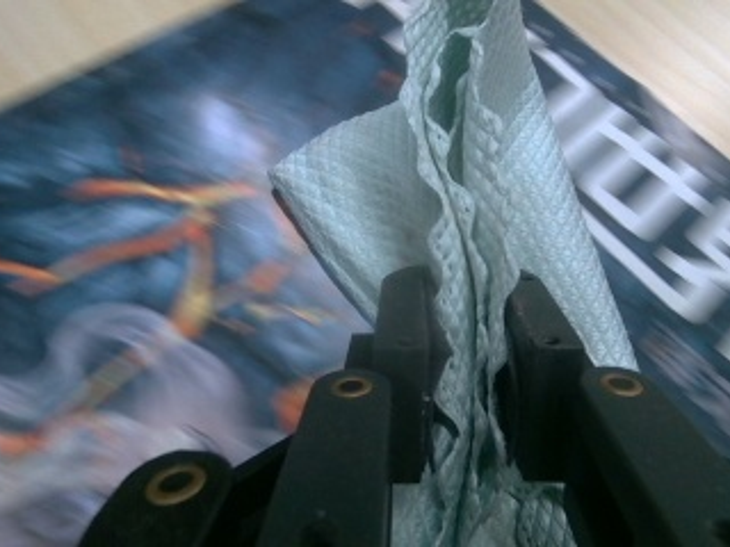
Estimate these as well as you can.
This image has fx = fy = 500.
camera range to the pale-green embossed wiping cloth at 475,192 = 9.0 centimetres
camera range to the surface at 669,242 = 13.8 centimetres
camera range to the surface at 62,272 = 11.6 centimetres
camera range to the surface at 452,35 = 9.4 centimetres
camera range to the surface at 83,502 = 10.0 centimetres
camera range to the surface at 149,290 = 11.5 centimetres
